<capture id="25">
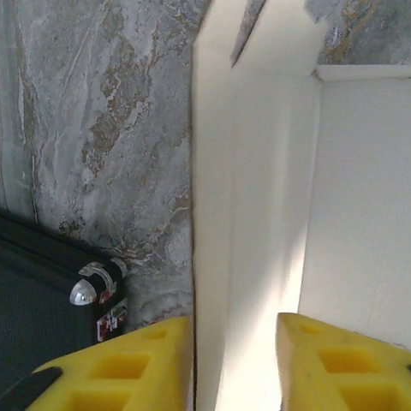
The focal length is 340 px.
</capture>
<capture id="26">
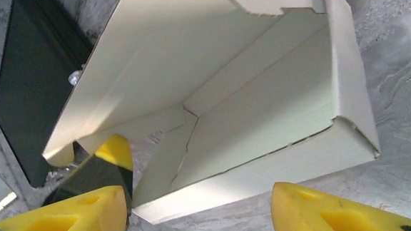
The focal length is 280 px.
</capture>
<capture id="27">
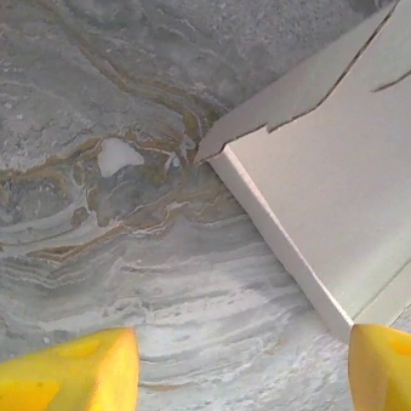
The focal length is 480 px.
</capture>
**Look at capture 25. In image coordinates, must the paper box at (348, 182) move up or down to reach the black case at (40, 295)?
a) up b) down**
b

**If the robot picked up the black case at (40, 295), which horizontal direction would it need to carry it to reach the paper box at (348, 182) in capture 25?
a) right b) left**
a

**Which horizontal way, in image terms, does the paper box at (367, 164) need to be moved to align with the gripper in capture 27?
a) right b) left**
b

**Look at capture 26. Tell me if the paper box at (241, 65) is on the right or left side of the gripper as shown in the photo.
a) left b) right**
b

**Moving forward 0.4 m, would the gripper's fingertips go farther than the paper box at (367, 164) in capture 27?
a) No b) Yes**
b

